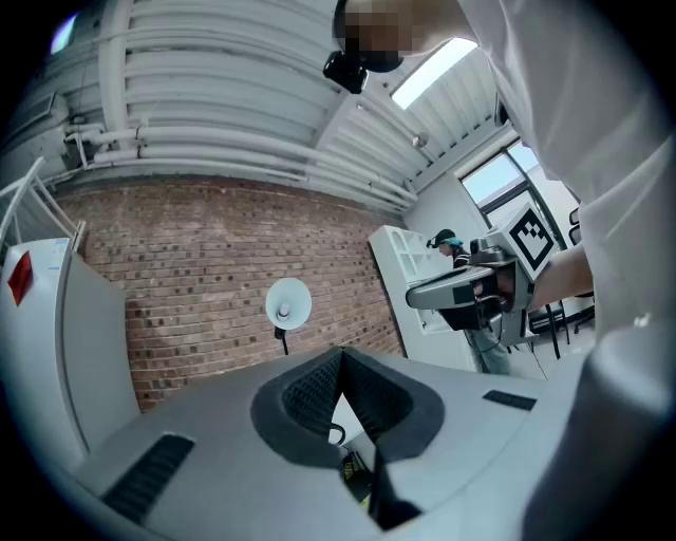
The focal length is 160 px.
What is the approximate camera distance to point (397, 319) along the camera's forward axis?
163.5 cm

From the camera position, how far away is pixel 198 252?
0.863m

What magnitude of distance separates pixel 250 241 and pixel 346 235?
3.328 ft

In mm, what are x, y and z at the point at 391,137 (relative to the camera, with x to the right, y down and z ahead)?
(723, -1767, 1762)

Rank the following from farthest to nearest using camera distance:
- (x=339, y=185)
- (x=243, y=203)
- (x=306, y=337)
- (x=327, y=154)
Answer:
(x=339, y=185) > (x=327, y=154) > (x=243, y=203) > (x=306, y=337)

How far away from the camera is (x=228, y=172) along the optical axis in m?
1.165

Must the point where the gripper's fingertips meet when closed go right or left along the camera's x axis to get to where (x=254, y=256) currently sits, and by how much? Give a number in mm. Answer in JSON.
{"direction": "left", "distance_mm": 624}

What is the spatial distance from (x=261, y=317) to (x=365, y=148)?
7.516 ft

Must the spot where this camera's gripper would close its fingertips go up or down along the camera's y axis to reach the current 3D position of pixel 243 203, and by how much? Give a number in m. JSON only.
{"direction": "up", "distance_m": 0.602}

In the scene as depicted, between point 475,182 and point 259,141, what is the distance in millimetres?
3194

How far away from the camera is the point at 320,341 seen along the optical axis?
3.620 ft

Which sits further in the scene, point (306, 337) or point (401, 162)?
point (401, 162)

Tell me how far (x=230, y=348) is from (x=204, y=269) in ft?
1.710

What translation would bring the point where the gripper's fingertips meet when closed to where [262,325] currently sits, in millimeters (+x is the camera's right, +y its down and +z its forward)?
(-494, 324, 823)

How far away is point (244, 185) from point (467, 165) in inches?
126.93

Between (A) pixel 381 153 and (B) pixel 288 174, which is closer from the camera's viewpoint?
(B) pixel 288 174

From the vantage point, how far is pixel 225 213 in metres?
1.073

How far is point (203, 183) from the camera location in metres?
1.038

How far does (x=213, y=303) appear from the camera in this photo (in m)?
0.818

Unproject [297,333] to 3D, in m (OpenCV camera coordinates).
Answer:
(-0.283, 0.458, 1.038)

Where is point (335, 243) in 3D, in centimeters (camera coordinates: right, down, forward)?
(-2.9, -24.2, 160.2)

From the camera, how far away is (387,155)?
2049 mm

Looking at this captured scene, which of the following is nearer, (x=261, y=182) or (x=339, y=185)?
(x=261, y=182)

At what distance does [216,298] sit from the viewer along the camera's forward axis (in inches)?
32.96

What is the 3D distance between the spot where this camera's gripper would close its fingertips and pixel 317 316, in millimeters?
1126

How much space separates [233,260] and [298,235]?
1.939ft

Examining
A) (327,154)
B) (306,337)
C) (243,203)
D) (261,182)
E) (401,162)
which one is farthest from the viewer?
(401,162)
